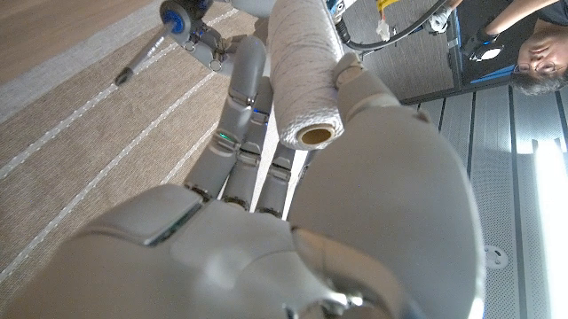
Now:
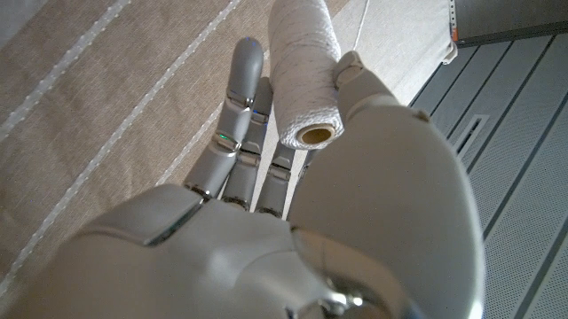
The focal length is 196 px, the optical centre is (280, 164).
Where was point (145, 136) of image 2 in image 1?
[72, 233]
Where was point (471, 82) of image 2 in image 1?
hidden
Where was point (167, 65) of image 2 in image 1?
[100, 168]
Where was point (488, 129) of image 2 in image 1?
hidden
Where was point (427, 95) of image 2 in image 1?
hidden
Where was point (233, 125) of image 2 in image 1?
moved
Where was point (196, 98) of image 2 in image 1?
[129, 190]
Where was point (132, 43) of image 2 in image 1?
[66, 156]
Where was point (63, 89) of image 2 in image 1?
out of view
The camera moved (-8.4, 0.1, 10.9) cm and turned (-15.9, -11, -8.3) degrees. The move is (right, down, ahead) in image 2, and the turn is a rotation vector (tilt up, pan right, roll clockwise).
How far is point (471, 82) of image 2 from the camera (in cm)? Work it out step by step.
In image 1: hidden, so can't triangulate
Depth by eye: about 140.0 cm
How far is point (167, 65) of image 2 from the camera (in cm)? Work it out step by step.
In image 1: (100, 168)
Lens distortion: small, but non-square pixels can throw off triangulation
Depth by eye: about 36.3 cm
